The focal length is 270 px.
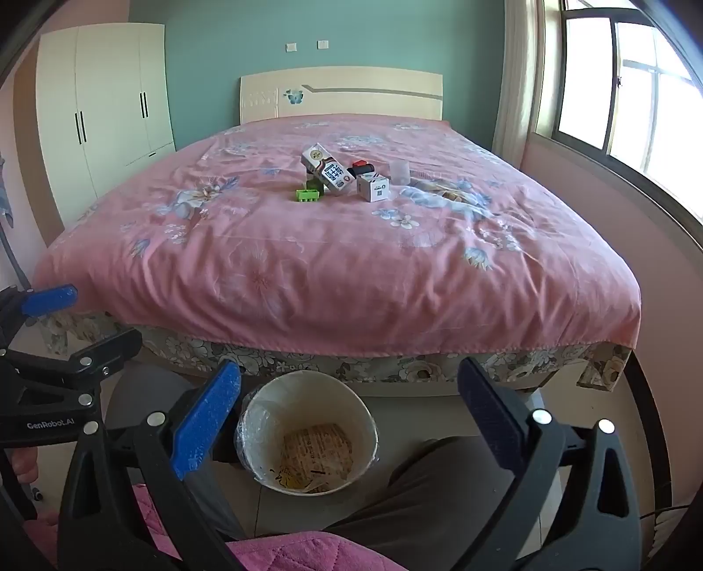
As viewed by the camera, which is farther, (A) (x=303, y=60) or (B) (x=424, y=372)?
(A) (x=303, y=60)

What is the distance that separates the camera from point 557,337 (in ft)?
1.316

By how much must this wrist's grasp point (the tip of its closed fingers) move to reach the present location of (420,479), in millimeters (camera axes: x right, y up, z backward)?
(82, -182, -115)

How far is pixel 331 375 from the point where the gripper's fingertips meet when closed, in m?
0.416

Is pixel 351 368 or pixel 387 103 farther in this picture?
pixel 387 103

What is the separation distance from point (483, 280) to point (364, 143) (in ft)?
2.910

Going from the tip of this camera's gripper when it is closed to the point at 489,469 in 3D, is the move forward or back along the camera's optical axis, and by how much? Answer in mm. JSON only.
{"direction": "forward", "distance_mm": 85}

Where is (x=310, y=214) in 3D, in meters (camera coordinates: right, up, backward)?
(-0.067, 0.132, -0.468)

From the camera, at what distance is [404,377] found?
50.7 cm

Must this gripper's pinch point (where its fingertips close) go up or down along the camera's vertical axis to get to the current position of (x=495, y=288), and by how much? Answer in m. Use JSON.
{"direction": "up", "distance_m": 0.036}

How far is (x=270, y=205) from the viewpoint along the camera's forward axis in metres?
0.498

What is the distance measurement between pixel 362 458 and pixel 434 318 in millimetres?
313

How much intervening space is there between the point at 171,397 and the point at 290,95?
240.9cm

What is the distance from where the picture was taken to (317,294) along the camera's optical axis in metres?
0.388

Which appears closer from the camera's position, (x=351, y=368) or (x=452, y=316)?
(x=452, y=316)

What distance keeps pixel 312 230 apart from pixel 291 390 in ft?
1.108

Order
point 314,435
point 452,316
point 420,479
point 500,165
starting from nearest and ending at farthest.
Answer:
point 420,479 → point 452,316 → point 314,435 → point 500,165

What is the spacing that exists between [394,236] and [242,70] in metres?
2.549

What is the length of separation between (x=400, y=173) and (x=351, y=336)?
16.34 inches

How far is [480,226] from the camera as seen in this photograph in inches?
18.47

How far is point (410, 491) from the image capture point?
23.2cm

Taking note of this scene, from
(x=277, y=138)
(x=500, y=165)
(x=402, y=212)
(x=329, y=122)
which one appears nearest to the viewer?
(x=402, y=212)

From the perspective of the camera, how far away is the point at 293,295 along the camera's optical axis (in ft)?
1.282

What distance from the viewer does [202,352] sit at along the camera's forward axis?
46.4 cm

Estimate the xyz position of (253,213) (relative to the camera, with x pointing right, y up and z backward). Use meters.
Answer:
(-0.177, 0.139, -0.468)

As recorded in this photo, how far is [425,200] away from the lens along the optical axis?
52.1cm

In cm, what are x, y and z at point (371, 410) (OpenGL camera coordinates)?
(7.0, -36.1, -74.1)
